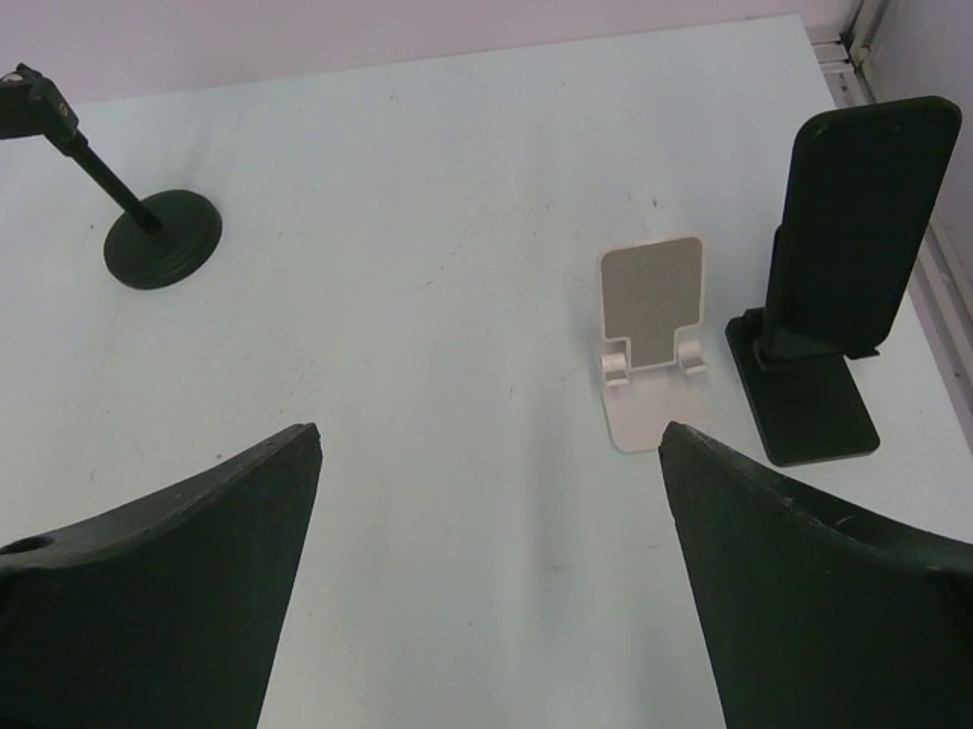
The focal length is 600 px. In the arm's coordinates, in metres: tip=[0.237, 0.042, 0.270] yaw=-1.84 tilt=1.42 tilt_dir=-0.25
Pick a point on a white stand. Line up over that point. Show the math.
White stand: at (654, 365)
Where the gripper would land: (557, 601)
Offset right in the image ≈ 0.075 m
Offset up in the image ≈ 0.140 m
Image right, in the arm's axes = (cos(yaw), sin(yaw)) = (cos(-1.84), sin(-1.84)) = (-0.266, -0.964)
Image up, in the arm's axes = (-sin(yaw), cos(yaw)) = (0.964, -0.266)
Move = offset right · image right + offset up · image up = 0.075 · (-0.266, -0.964) + 0.140 · (0.964, -0.266) = (0.115, -0.110) m
Target = tip + move = (0.237, 0.042) + (0.115, -0.110) = (0.352, -0.068) m
Distance to move = √(0.115² + (-0.110)²) = 0.159 m
Lined up before moving (within 0.02 m)? 0.159 ≥ 0.02, so no
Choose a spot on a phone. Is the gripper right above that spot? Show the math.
Phone: at (870, 163)
Where the gripper would land: (557, 601)
Offset right in the image ≈ 0.175 m
Offset up in the image ≈ 0.171 m
Image right, in the arm's axes = (cos(yaw), sin(yaw)) = (cos(-1.84), sin(-1.84)) = (-0.266, -0.964)
Image up, in the arm's axes = (-sin(yaw), cos(yaw)) = (0.964, -0.266)
Move = offset right · image right + offset up · image up = 0.175 · (-0.266, -0.964) + 0.171 · (0.964, -0.266) = (0.118, -0.214) m
Target = tip + move = (0.237, 0.042) + (0.118, -0.214) = (0.355, -0.172) m
Distance to move = √(0.118² + (-0.214)²) = 0.244 m
Lined up (within 0.02 m)? 0.244 ≥ 0.02, so no
